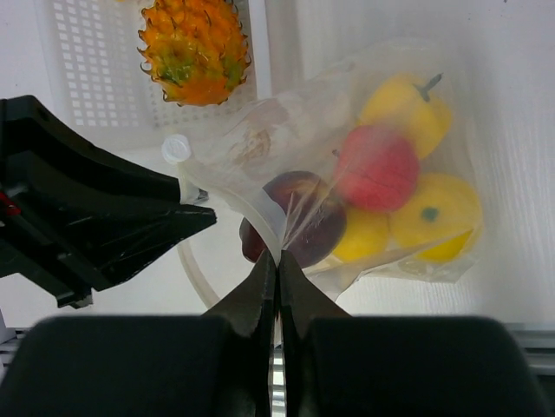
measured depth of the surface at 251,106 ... 39.4 centimeters.
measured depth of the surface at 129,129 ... 45.6 centimeters.
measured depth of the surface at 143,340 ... 3.3 centimeters.
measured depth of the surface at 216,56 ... 32.2 centimeters.
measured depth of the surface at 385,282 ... 37.4 centimeters.
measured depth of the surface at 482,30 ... 30.0 centimeters.
